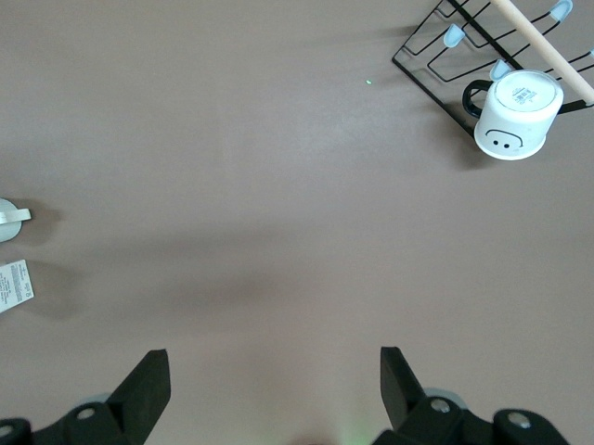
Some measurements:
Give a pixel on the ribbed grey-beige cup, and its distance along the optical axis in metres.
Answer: Not in the image
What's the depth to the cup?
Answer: 0.566 m
